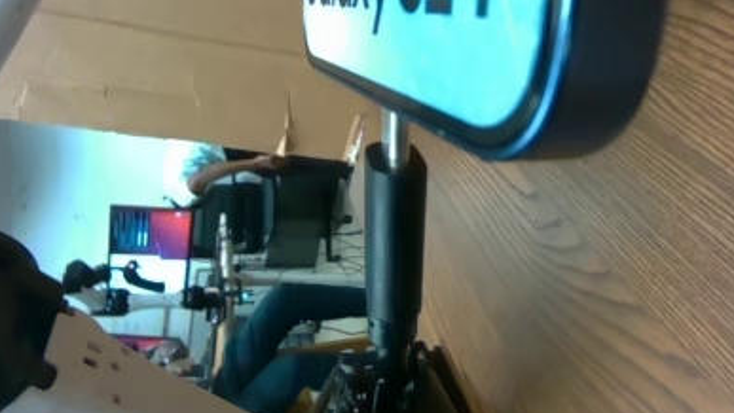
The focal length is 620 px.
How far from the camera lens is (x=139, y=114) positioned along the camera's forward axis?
794 millimetres

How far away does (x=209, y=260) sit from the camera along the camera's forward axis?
2.757m

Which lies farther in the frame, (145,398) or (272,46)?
(272,46)

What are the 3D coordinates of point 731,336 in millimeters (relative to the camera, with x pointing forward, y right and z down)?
(283, 171, 61)

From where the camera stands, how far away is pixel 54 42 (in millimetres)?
729

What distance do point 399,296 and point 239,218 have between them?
342.3cm

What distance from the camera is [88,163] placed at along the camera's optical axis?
3.471m

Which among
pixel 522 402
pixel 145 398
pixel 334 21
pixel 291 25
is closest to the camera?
pixel 334 21

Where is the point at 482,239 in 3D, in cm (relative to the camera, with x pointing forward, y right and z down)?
(52.4, 9.9, 2.8)

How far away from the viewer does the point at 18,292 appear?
0.309 metres

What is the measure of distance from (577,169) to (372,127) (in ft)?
1.545

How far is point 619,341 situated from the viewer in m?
0.357

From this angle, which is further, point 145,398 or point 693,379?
point 145,398

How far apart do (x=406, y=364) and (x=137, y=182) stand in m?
3.710

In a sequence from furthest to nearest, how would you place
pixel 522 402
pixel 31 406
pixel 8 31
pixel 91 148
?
pixel 91 148, pixel 522 402, pixel 31 406, pixel 8 31

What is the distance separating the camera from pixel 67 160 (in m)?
3.445

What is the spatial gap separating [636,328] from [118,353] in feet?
0.935

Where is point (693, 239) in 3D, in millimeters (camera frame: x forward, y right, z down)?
(307, 167, 17)

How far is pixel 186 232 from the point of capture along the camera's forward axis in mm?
2703

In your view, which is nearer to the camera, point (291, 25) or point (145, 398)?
point (145, 398)

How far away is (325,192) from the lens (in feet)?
11.535

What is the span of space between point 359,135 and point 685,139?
60.8cm

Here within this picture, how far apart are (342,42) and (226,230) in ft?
8.779
